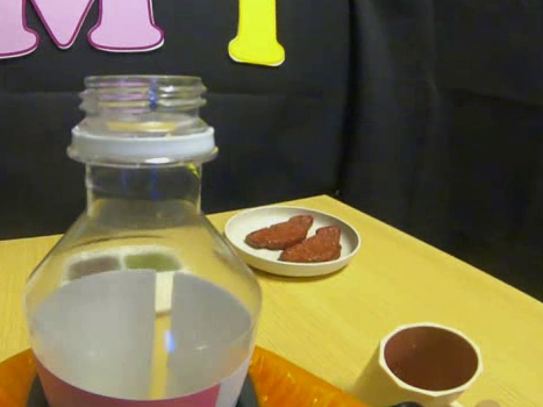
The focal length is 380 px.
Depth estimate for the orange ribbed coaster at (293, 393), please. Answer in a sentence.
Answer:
The z-distance from the camera to the orange ribbed coaster at (293, 393) is 0.103m.
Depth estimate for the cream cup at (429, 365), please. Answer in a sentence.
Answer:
The z-distance from the camera to the cream cup at (429, 365) is 0.247m.
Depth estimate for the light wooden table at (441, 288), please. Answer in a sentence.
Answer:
The z-distance from the camera to the light wooden table at (441, 288) is 0.461m.
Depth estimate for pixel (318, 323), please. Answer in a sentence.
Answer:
The z-distance from the camera to pixel (318, 323) is 0.383m.
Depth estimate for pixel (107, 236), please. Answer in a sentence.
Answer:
The z-distance from the camera to pixel (107, 236) is 0.080m.
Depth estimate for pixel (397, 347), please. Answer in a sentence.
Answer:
The z-distance from the camera to pixel (397, 347) is 0.245m.
